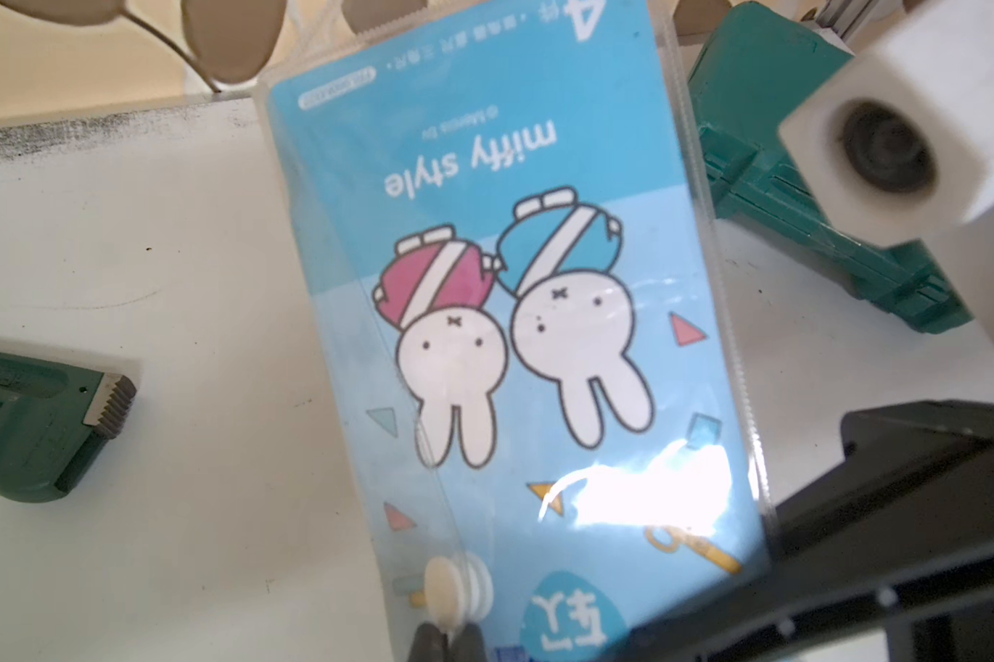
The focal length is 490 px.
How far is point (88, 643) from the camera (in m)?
0.207
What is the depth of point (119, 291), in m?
0.276
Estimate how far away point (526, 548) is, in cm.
9.9
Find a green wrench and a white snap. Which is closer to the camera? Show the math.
Green wrench: at (10, 423), depth ≈ 21.8 cm
White snap: at (458, 593), depth ≈ 9.7 cm
Depths: 9.7 < 21.8
Answer: white snap
